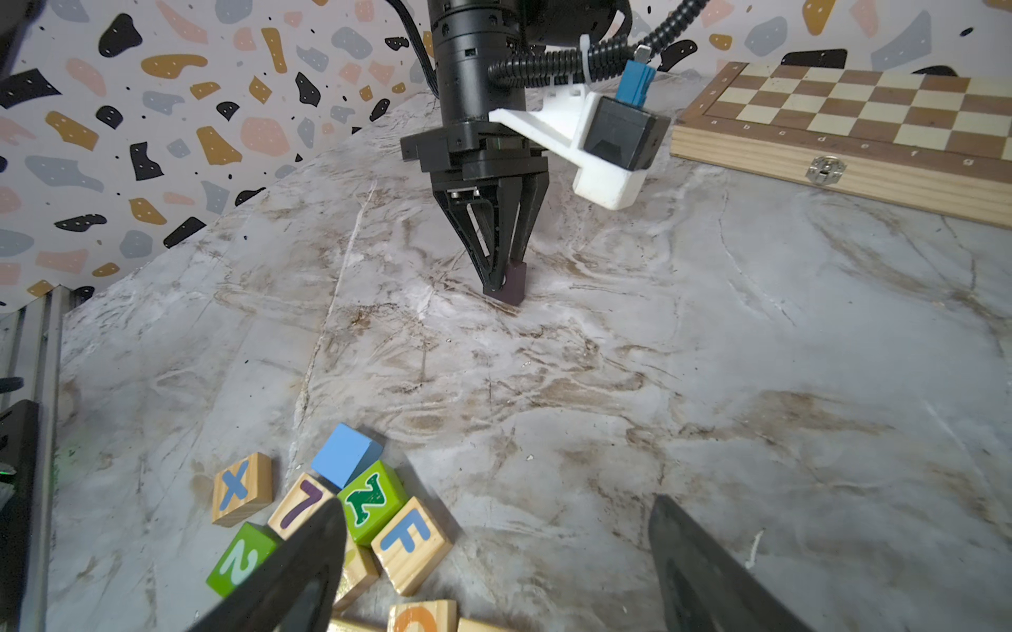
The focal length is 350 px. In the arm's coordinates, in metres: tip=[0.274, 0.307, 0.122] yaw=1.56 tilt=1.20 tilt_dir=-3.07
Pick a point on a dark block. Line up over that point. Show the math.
Dark block: at (513, 283)
Where the gripper would land: (545, 576)
Gap right in the picture ≈ -0.008 m
Gap up in the picture ≈ 0.166 m
Picture right, in the arm's axes = (cos(yaw), sin(yaw)) = (cos(1.56), sin(1.56)) = (0.011, 1.000)
Picture up, in the arm's axes = (-sin(yaw), cos(yaw)) = (-1.000, 0.011)
Move = gap right · picture right + gap up · picture up = -0.008 · (0.011, 1.000) + 0.166 · (-1.000, 0.011) = (-0.166, -0.006) m
New position = tip + move = (0.274, 0.307) + (-0.166, -0.006) = (0.108, 0.301) m
Length of the move = √((-0.166)² + (-0.006)²) = 0.166 m
Lined up to begin with (within 0.02 m)? 0.166 ≥ 0.02, so no
